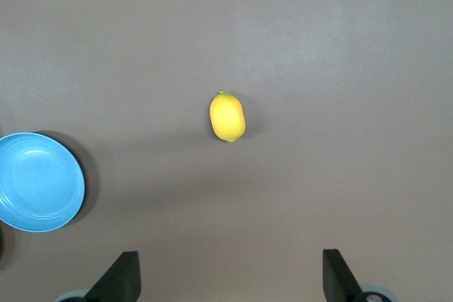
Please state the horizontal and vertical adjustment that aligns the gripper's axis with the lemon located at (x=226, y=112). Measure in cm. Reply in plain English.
In the end effector's frame, pointing the fingers straight at the lemon located at (x=226, y=112) calls for a shift of 3.0 cm to the left and 6.6 cm up.
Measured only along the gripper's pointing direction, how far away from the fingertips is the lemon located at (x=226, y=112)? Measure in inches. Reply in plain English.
The axial distance from the jaws to the lemon located at (x=226, y=112) is 15.1 in.
